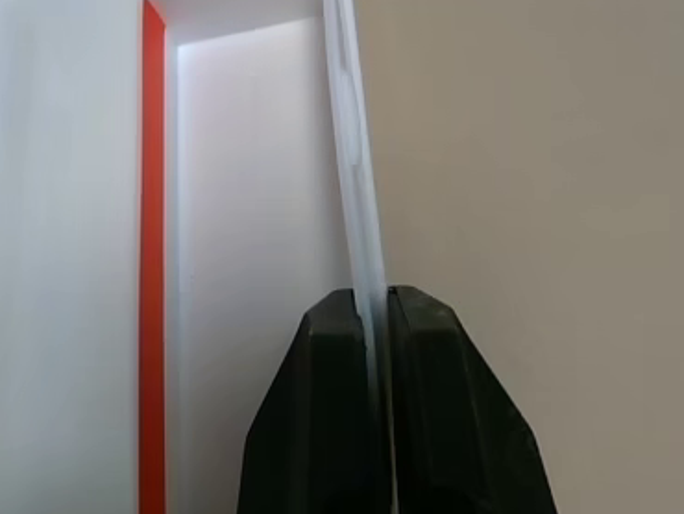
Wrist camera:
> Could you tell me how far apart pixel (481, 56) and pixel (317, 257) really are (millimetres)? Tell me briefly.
53 millimeters
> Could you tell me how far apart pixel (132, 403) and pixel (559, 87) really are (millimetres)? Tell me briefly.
98 millimeters
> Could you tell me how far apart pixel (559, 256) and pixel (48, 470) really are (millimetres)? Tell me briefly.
97 millimeters
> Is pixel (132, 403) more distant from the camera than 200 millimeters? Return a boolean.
false
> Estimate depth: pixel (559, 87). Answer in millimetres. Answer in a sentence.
I'd say 141 millimeters.
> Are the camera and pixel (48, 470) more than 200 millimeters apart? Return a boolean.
false
